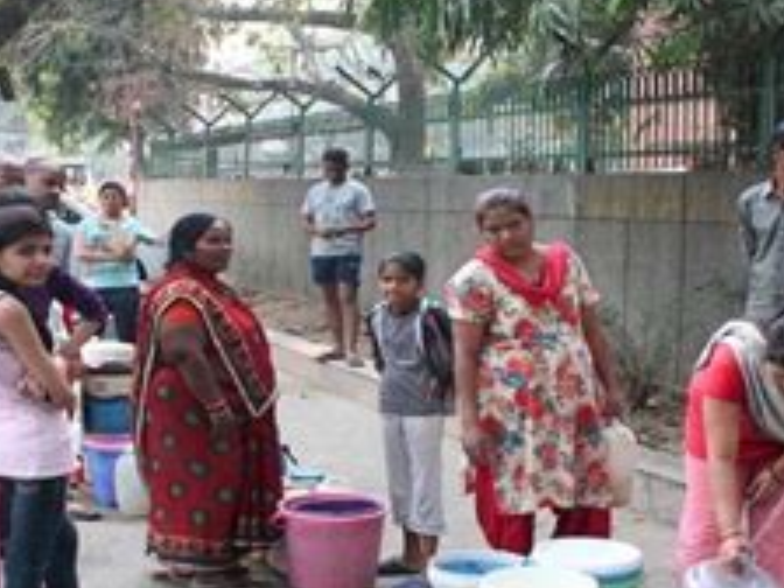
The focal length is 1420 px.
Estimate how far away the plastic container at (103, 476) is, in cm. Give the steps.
Opposite edges: (123, 434), (106, 510)
Physical span ≈ 35.7 cm
Span in pixels = √((123 - 106)² + (510 - 434)²) = 78 px
Depth = focal length · physical span / span in pixels = 1420 · 35.7 / 78 = 649.9 cm
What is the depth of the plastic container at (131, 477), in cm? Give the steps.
Opposite edges: (129, 445), (133, 516)
Physical span ≈ 32.0 cm
Span in pixels = √((133 - 129)² + (516 - 445)²) = 71 px
Depth = focal length · physical span / span in pixels = 1420 · 32.0 / 71 = 640.0 cm
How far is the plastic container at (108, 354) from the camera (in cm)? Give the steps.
Opposite edges: (81, 354), (135, 354)
Physical span ≈ 24.8 cm
Span in pixels = 135 - 81 = 54 px
Depth = focal length · physical span / span in pixels = 1420 · 24.8 / 54 = 652.1 cm
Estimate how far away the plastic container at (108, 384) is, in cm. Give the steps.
Opposite edges: (82, 385), (133, 384)
Physical span ≈ 22.7 cm
Span in pixels = √((133 - 82)² + (385 - 384)²) = 51 px
Depth = focal length · physical span / span in pixels = 1420 · 22.7 / 51 = 632.0 cm
